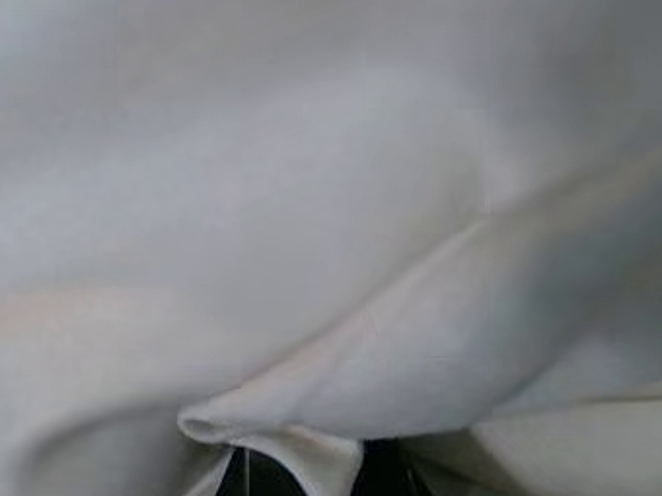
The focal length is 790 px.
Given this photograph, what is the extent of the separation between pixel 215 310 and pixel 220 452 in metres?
0.02

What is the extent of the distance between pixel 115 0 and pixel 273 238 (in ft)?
0.08

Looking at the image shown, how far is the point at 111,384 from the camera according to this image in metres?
0.08

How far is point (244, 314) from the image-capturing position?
73 mm

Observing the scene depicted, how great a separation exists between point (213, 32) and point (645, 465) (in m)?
0.06

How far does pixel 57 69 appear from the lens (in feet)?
0.23

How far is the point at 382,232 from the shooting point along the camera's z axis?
0.07 m

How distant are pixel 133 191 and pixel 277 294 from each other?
0.053ft

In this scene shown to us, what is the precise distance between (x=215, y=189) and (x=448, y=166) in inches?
0.78

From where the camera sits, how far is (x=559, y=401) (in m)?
0.08

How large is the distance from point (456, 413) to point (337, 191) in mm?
24

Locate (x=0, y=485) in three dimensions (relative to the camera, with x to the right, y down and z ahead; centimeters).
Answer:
(-3.8, 2.7, 8.6)

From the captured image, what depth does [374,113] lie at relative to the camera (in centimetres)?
6.7

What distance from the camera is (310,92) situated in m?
0.07

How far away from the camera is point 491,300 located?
0.231 feet

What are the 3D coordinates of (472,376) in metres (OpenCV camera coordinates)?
(0.013, 0.012, 0.073)

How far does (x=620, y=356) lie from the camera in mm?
75

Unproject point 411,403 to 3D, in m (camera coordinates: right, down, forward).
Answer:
(0.008, 0.015, 0.075)
